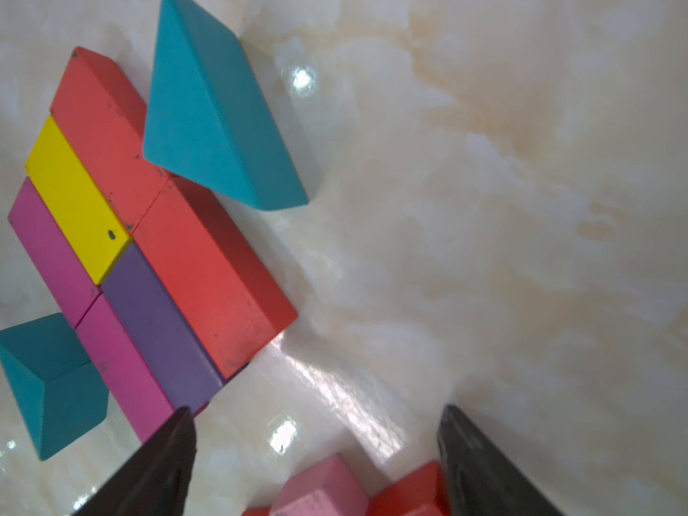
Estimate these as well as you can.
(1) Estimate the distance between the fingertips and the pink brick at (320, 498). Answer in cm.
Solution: I estimate 2.4 centimeters.
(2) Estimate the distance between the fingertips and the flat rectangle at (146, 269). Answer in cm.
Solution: I estimate 7.8 centimeters.
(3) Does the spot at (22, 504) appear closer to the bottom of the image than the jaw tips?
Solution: Yes.
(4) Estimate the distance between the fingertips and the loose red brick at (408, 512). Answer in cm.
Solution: I estimate 3.3 centimeters.
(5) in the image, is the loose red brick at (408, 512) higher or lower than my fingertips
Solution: The loose red brick at (408, 512) is lower in the image.
